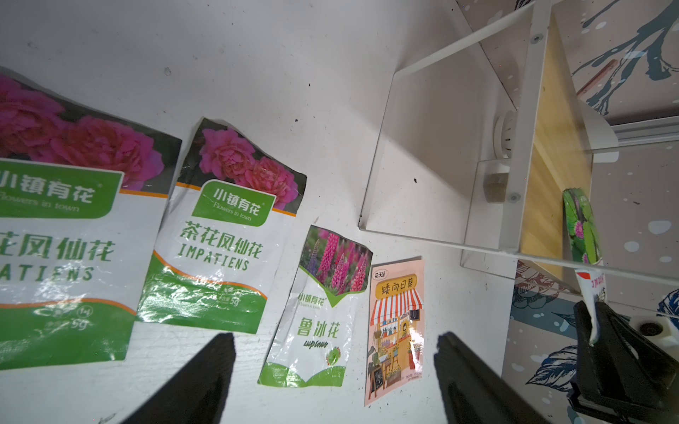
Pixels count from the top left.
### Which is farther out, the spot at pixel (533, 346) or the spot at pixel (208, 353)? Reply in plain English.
I'd go with the spot at pixel (533, 346).

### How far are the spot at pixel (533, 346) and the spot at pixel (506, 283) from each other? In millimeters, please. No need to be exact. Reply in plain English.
Roughly 192 mm in a straight line.

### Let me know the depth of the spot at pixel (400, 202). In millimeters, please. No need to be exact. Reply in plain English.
That's 341 mm.

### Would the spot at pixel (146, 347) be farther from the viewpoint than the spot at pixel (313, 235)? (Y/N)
N

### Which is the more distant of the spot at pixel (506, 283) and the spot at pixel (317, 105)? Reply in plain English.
It's the spot at pixel (506, 283).

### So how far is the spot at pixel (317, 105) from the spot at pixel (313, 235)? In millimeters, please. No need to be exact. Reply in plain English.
Somewhere around 128 mm.

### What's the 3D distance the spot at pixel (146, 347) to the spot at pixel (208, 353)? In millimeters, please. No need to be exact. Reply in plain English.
About 141 mm.

